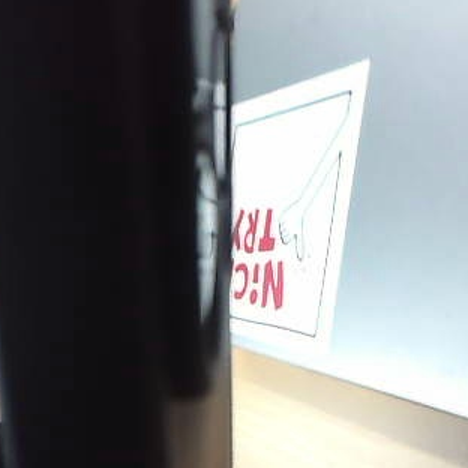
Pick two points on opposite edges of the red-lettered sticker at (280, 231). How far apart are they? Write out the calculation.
True size: about 8.5 cm
Opposite edges: (267, 326), (303, 81)
Size in the image = sqrt((303 - 267)^2 + (326 - 81)^2) = 248 px
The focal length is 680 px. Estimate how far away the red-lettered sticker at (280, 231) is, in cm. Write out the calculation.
Distance from the camera = focal length * true size / size in the image = 680 * 8.5 / 248 = 23.3 cm
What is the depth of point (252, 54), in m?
0.268
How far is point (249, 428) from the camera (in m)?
0.288
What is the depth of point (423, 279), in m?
0.176
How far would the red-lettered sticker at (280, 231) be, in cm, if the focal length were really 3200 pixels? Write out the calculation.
Distance from the camera = focal length * true size / size in the image = 3200 * 8.5 / 248 = 109.7 cm
